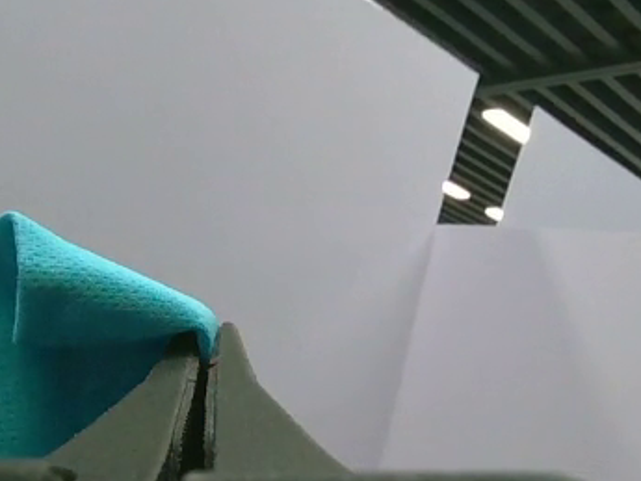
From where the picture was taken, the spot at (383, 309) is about 114.6 cm away.
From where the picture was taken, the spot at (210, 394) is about 10.6 cm away.
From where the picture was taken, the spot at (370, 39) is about 103.8 cm away.
